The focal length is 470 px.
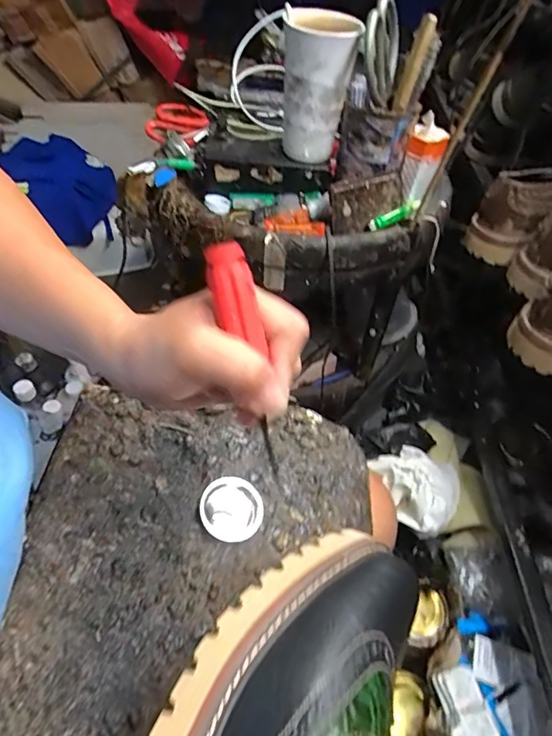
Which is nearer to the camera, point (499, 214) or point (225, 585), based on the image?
point (225, 585)

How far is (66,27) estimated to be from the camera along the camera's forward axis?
4.043ft

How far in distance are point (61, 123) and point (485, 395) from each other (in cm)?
138.5

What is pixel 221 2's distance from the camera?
1297 millimetres

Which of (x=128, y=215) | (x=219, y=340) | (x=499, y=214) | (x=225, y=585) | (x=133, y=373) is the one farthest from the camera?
(x=128, y=215)

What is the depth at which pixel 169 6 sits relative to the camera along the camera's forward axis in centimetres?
117.6

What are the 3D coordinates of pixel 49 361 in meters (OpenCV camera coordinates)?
(-0.431, -0.012, 0.896)

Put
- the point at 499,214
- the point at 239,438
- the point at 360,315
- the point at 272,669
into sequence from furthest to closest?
the point at 360,315 > the point at 499,214 > the point at 239,438 > the point at 272,669

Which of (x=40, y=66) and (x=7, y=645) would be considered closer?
(x=7, y=645)

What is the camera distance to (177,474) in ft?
1.21

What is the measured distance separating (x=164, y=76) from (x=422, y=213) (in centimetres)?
105.7

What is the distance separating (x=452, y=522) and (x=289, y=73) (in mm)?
639

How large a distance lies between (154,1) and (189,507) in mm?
1344

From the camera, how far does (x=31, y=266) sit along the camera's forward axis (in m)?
0.31

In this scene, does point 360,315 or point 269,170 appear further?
point 360,315

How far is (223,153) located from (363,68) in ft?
0.61

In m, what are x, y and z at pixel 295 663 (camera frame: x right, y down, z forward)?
(0.008, 0.128, 0.206)

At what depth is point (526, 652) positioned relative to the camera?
2.024 ft

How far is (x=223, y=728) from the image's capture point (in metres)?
0.19

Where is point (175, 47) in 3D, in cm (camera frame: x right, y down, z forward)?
(-26.2, -83.7, 121.3)

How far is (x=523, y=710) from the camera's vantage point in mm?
567

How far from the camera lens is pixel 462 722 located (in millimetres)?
574

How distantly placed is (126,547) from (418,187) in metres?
0.48
